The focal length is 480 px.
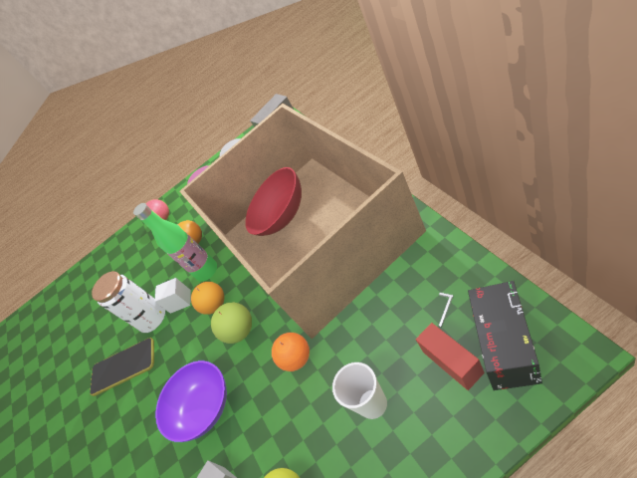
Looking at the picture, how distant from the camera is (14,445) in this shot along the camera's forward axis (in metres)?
1.032

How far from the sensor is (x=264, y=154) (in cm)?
110.2

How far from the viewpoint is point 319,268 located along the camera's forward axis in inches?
31.51

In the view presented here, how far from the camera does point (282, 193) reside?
1.084m

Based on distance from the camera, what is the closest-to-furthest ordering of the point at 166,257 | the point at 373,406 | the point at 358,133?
the point at 373,406
the point at 166,257
the point at 358,133

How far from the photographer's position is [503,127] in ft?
3.893

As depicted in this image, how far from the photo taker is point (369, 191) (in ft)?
3.285

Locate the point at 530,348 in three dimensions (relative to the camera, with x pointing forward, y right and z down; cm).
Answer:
(64.5, 28.7, 14.7)

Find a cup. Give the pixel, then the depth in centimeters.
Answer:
(358, 389), 76.5 centimeters

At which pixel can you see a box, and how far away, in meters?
(504,337), 0.668 meters

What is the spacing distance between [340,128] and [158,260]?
4.406ft

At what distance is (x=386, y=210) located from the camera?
0.825 metres

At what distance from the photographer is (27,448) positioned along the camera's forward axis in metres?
1.012

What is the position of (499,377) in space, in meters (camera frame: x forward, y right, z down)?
(0.666, 0.251, 0.193)

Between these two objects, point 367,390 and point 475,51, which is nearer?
point 367,390

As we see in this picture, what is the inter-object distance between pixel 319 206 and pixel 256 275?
32.7 centimetres

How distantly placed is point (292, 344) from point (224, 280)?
30.6 centimetres

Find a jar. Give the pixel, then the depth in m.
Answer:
[127, 302], 0.985 m

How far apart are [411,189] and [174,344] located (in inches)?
46.52

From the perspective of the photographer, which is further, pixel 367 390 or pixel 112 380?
pixel 112 380

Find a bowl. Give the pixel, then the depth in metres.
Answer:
(191, 401), 0.906 metres
